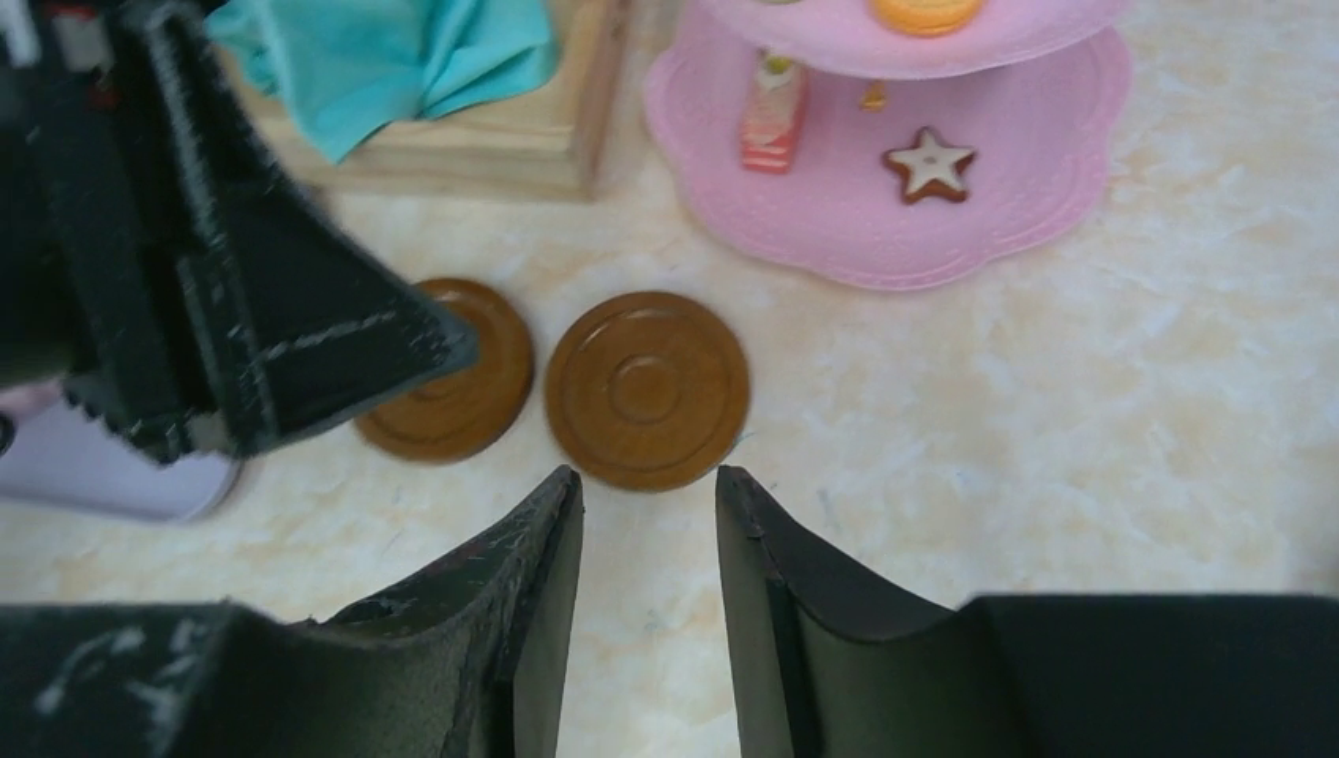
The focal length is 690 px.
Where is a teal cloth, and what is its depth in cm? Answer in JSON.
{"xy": [370, 63], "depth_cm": 40.5}
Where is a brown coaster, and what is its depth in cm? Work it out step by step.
Pixel: (648, 367)
Endpoints: (545, 391), (749, 391)
Size in pixels = 749 − 545 = 204 px
Physical size ≈ 10.8 cm
Distance = focal length × physical size ÷ size in pixels = 690 × 10.8 ÷ 204 = 36.5 cm
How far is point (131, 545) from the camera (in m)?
0.379
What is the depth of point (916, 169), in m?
0.371
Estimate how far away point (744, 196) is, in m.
0.388
